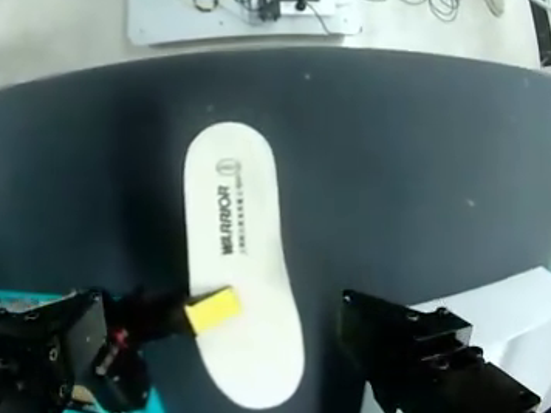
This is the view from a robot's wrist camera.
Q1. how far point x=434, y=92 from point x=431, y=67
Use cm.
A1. About 3.4 centimetres.

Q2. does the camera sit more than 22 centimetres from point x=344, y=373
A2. yes

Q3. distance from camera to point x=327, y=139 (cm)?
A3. Depth: 40.2 centimetres.

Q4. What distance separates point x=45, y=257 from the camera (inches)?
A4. 16.7 inches or so.

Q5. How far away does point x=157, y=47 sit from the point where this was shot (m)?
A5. About 1.013 metres.

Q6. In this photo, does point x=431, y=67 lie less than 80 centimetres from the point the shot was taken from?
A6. yes

